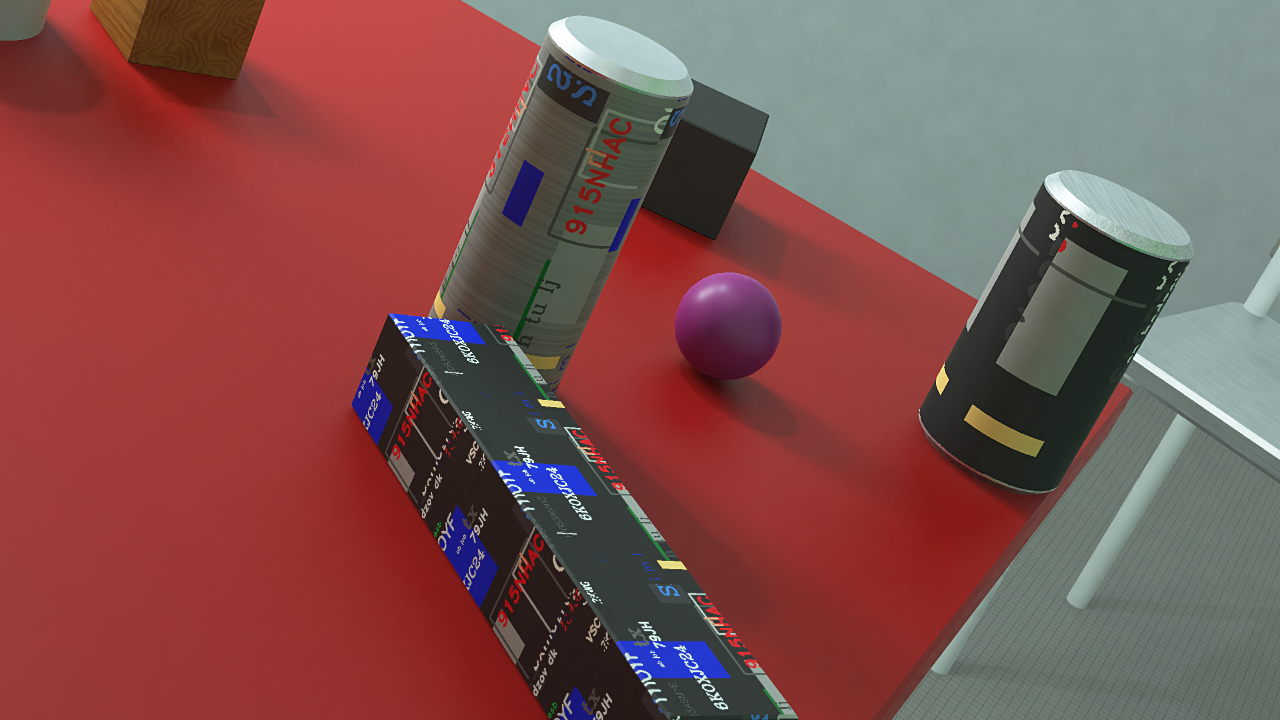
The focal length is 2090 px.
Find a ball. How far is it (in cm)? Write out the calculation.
Position in the image: (728, 326)
Edge pixels: (704, 373), (752, 278)
Size in the image = √((752 − 704)² + (373 − 278)²) = 106 px
Physical size ≈ 4.2 cm
Distance = focal length × physical size ÷ size in the image = 2090 × 4.2 ÷ 106 = 82.8 cm
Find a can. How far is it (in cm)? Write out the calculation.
Position in the image: (565, 187)
Edge pixels: (499, 325), (633, 31)
Size in the image = √((633 − 499)² + (325 − 31)²) = 323 px
Physical size ≈ 11.1 cm
Distance = focal length × physical size ÷ size in the image = 2090 × 11.1 ÷ 323 = 71.8 cm
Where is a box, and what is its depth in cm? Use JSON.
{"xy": [706, 161], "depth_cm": 95.7}
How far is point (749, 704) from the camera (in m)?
0.568
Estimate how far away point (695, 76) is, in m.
3.328
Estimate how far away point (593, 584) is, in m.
0.588
